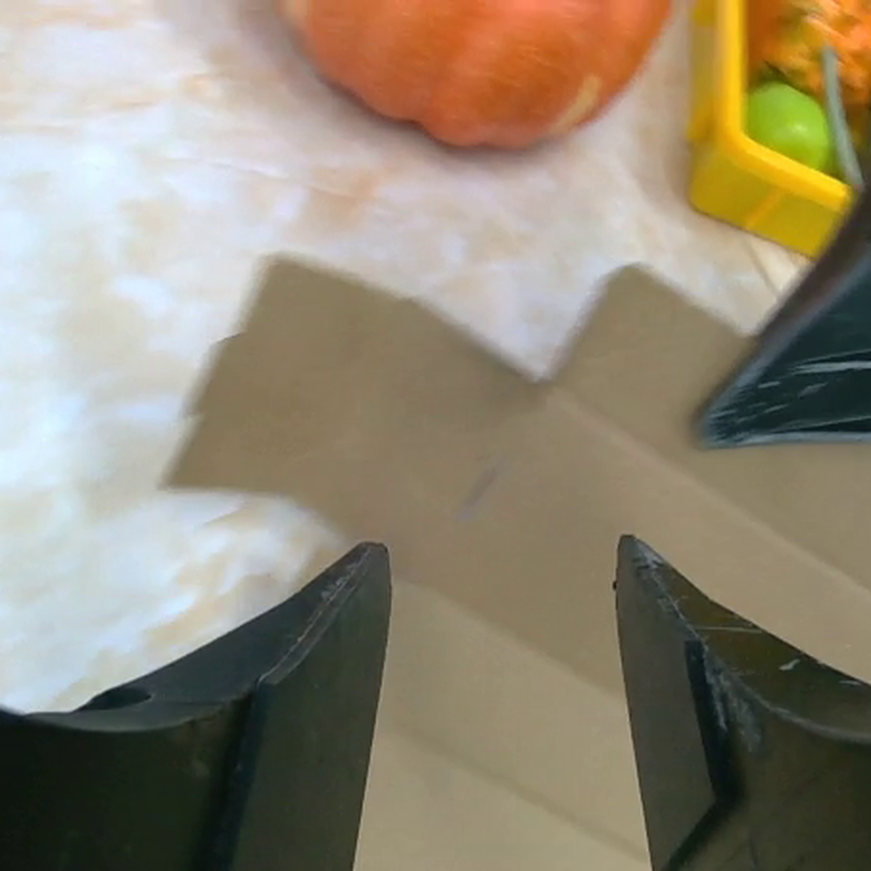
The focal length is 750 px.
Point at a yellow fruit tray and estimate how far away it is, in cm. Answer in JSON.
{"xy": [743, 183], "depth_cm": 43.7}
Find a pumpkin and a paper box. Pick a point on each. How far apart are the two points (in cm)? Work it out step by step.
Pumpkin: at (488, 71), depth ≈ 33.8 cm
Paper box: at (352, 403), depth ≈ 25.0 cm
Difference in the image plane ≈ 16.4 cm
Depth difference = 33.8 - 25.0 = 8.8 cm
Distance = √(difference in the image plane² + depth difference²) = √(16.4² + 8.8²) = 18.6 cm
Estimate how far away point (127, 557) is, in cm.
27.9
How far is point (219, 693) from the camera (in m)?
0.07
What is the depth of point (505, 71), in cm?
33.8
